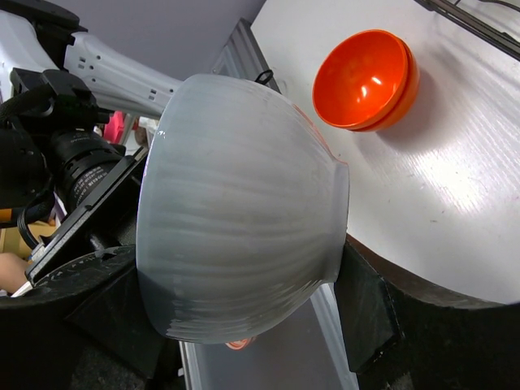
<question>i wonder if the white bowl @ x=244, y=199 is wider than 10 centimetres
(Y/N)</question>
<answer>N.</answer>
